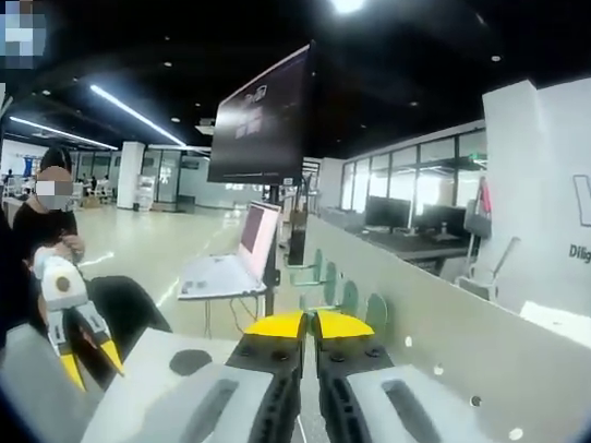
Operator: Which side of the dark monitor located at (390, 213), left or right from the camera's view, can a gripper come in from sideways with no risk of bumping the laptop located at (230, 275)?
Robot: right
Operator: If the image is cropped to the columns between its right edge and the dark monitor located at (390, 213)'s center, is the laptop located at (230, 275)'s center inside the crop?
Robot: no
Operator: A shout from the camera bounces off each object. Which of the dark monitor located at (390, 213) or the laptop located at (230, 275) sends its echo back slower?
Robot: the dark monitor
